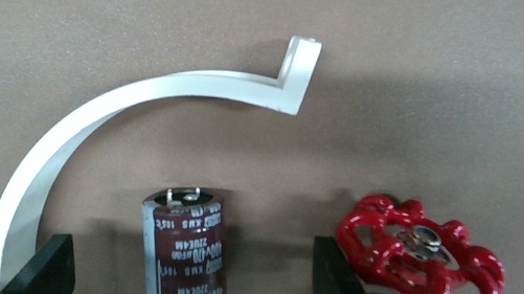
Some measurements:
Suppose the picture is rotated 360 degrees. Which side of the gripper would the red-handled brass valve then be on, right or left?
Right
If you swept your gaze across the photo from one side edge to the other, which edge, left or right, should you start from to reach the red-handled brass valve as late as possible?
Left
To place a cup beside the capacitor on the side away from the white curved strip, should it go right or left of the capacitor in the image?
Right
To set a cup down right next to the white curved strip, which side of the image should it go on, right or left?
Left
